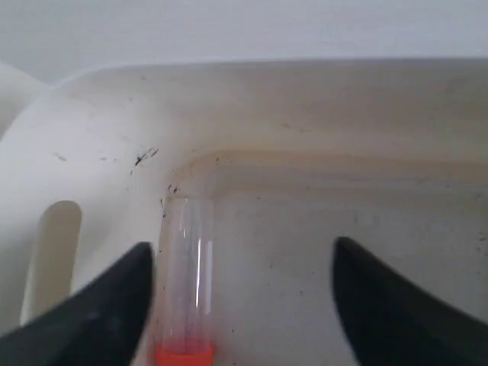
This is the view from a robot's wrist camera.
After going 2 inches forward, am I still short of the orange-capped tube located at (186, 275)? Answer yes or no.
Yes

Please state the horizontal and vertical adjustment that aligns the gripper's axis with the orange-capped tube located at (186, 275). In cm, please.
3.5 centimeters left; 8.1 centimeters down

